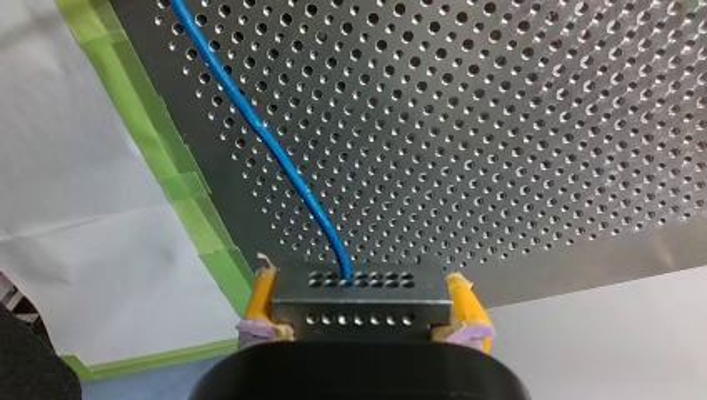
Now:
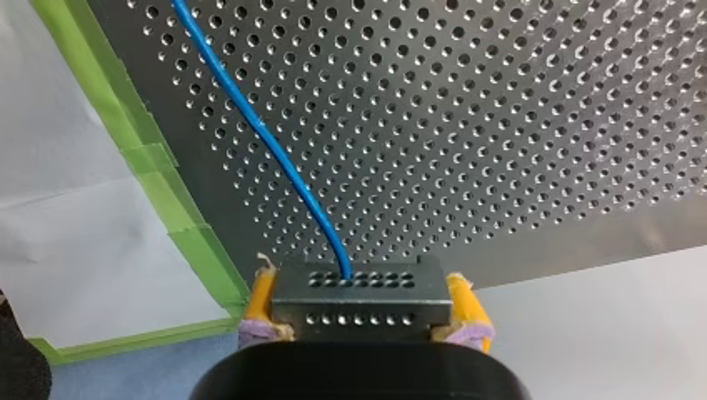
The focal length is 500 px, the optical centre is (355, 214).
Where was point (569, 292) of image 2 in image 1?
[581, 310]
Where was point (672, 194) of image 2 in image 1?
[679, 216]
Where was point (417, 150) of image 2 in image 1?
[435, 177]
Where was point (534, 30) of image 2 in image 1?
[544, 67]
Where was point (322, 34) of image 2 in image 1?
[347, 72]
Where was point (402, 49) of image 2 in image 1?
[421, 85]
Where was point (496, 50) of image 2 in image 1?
[508, 85]
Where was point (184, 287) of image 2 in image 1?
[212, 306]
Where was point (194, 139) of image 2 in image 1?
[226, 168]
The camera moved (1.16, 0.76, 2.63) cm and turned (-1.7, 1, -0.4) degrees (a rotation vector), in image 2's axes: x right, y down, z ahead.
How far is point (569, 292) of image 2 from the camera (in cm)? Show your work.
Same point in image 1: (581, 310)
Lens distortion: small
Without the rotation = (581, 310) rotated by (1.7, -1, 0.4) degrees = (569, 296)
Parallax in y = 296 − 292 = 4 px, too small to triangulate
Estimated depth ≈ 51.0 cm
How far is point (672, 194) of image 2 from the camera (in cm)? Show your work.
Same point in image 1: (679, 216)
Lens distortion: small
Without the rotation = (679, 216) rotated by (1.7, -1, 0.4) degrees = (667, 203)
Parallax in y = 203 − 194 = 9 px, too small to triangulate
Estimated depth ≈ 42.9 cm
